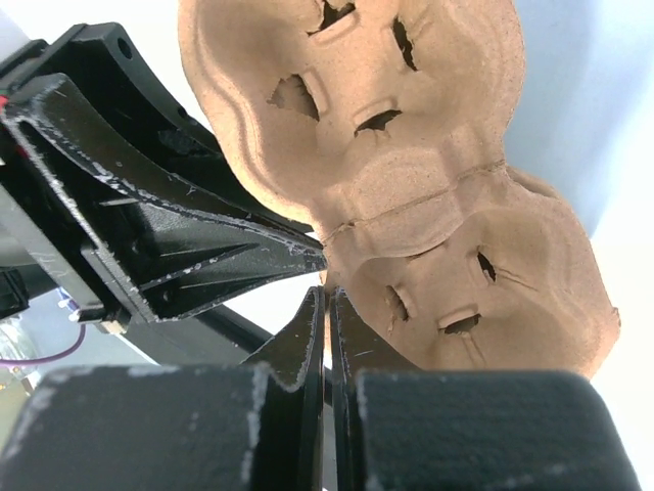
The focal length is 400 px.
Question: Depth estimate for the point at column 597, row 386, please. [m] Round it.
Answer: 0.22 metres.

Question: Okay, the point at column 176, row 361 versus the point at column 491, row 151: which one's closer to the camera?
Answer: The point at column 491, row 151.

Question: From the camera's point of view, is the point at column 58, row 226 more than 0.08 metres away? (yes/no)
Answer: Yes.

Question: distance from the point at column 136, row 274 to the point at column 176, row 361? [m] Round it.
Answer: 0.37 metres.

Question: Next, the distance between the point at column 491, row 151 and the point at column 276, row 188. [m] Round it.
Answer: 0.08 metres.

Question: the point at column 40, row 115 vs the point at column 276, row 188, which is further away
Answer: The point at column 276, row 188.

Question: From where this photo was taken, how far away is the point at column 136, row 274? [m] Round it.
Answer: 0.15 metres.

